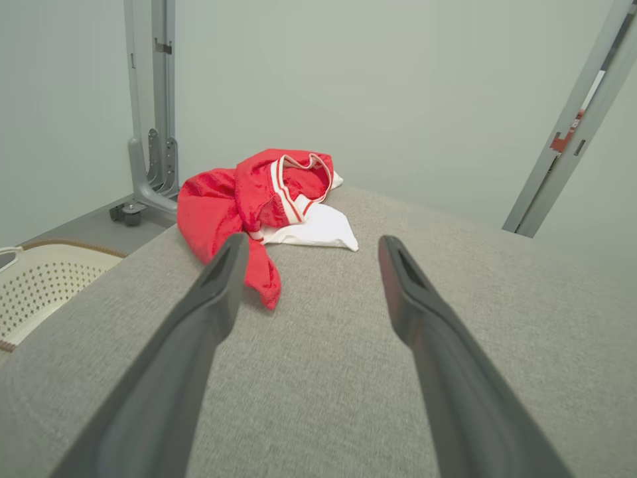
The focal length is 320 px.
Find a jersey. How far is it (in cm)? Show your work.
Position in the image: (221, 200)
Edges: (188, 179), (286, 226)
Apparent span = sqrt((286 - 188)^2 + (226 - 179)^2) = 109 px
True span ≈ 13.1 cm
Distance = focal length * true span / apparent span = 320 * 13.1 / 109 = 38.5 cm
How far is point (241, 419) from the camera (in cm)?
21.1
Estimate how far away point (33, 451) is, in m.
0.188
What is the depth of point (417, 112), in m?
0.757
